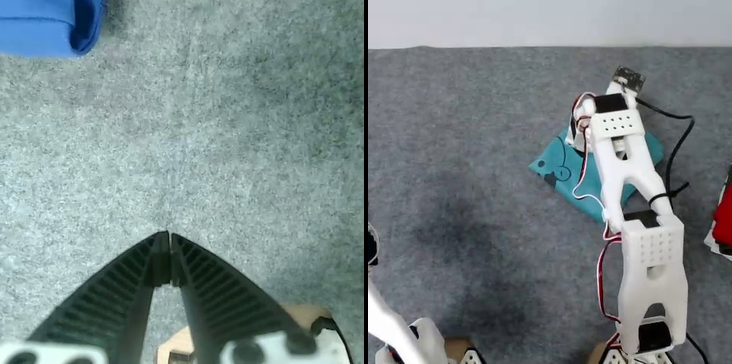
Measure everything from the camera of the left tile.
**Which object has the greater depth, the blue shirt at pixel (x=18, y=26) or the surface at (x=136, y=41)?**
the surface at (x=136, y=41)

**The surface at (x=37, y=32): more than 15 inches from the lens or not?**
no

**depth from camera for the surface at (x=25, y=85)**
21.1 centimetres

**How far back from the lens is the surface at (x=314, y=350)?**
7.0 centimetres

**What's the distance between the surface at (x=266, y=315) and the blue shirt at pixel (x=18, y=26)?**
15.7 centimetres

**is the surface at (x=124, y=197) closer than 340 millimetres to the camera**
yes

